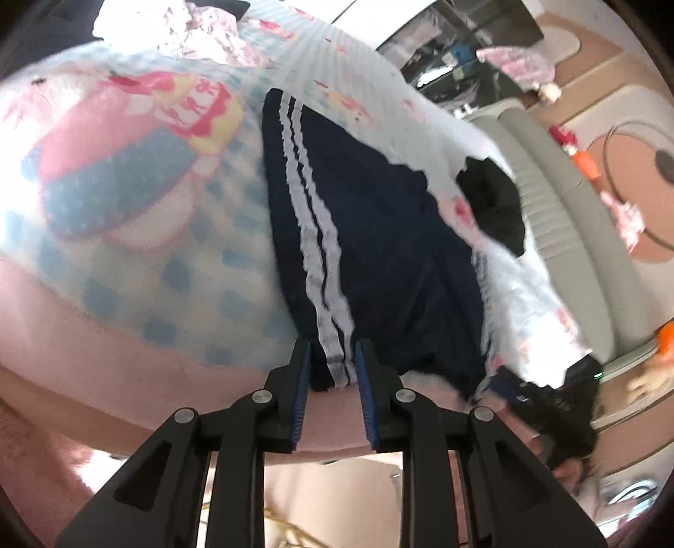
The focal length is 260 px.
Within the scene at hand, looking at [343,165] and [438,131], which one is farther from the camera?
[438,131]

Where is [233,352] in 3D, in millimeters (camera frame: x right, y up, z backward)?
(-46, -34, -113)

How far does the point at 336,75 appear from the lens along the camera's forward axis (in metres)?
0.436

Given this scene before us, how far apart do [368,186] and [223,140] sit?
0.140 metres

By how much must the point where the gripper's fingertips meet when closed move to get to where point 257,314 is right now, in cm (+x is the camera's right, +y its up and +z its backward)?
(-3.7, 1.7, 0.3)

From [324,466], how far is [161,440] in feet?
2.318

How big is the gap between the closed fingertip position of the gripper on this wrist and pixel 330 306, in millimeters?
25

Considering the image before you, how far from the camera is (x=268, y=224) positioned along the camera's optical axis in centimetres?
15.5

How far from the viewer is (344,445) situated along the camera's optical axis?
142mm

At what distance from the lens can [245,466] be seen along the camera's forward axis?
0.049 m

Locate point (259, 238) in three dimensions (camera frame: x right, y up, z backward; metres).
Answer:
(-0.041, 0.024, -0.146)

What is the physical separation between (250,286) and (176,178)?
67mm

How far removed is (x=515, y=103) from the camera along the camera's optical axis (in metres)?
1.024

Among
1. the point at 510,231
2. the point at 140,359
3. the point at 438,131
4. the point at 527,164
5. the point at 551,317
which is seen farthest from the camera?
the point at 527,164

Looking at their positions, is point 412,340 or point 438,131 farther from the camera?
point 438,131

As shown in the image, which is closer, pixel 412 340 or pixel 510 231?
pixel 412 340

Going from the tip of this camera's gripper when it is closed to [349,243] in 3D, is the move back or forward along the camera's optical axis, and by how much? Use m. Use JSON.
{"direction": "forward", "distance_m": 0.047}

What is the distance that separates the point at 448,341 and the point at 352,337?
0.134 meters

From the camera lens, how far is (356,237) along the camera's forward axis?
18.5 cm

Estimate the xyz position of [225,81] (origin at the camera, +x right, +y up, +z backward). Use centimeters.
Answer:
(-9.8, 18.5, -17.6)

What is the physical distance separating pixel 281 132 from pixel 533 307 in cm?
62.1

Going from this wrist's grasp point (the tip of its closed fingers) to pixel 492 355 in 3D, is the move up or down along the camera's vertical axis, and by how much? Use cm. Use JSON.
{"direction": "down", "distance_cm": 7.2}

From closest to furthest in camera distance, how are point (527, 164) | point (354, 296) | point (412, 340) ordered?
point (354, 296)
point (412, 340)
point (527, 164)

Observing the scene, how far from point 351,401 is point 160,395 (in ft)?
0.351

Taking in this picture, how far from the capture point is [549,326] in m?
0.459

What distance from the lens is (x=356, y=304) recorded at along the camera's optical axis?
6.28 inches

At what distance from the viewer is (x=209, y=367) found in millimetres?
102
